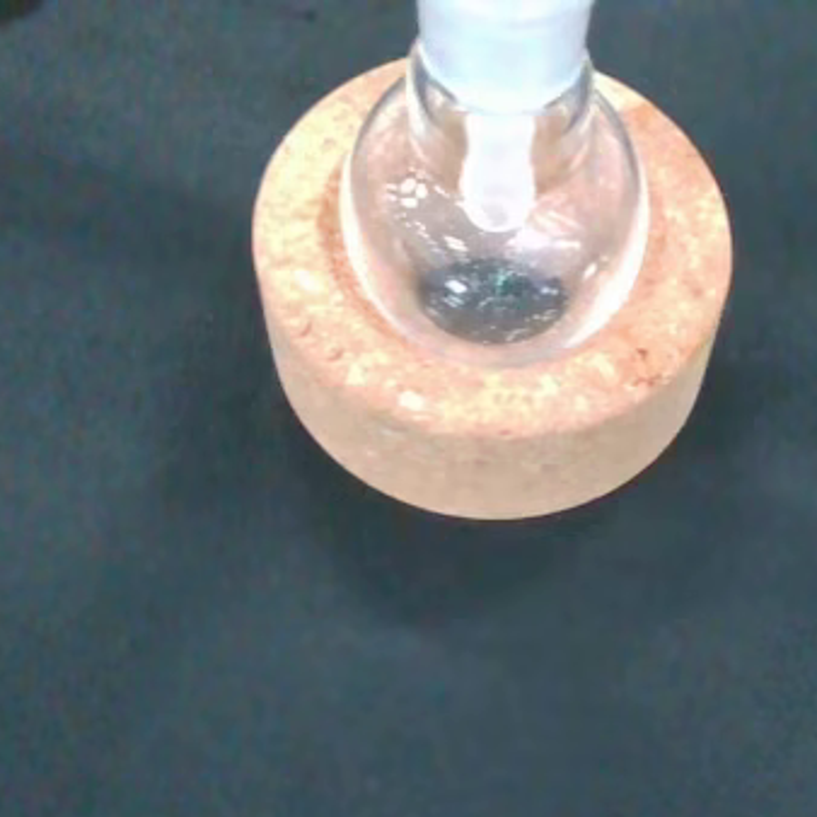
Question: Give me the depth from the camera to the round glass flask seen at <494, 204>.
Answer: In this image, the depth of the round glass flask seen at <494, 204> is roughly 8.8 inches.

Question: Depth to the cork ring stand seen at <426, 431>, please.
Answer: The estimated depth of the cork ring stand seen at <426, 431> from the camera is 9.0 inches.

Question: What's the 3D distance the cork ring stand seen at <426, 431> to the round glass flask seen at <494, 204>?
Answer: The vector from the cork ring stand seen at <426, 431> to the round glass flask seen at <494, 204> has a length of 1.4 inches.

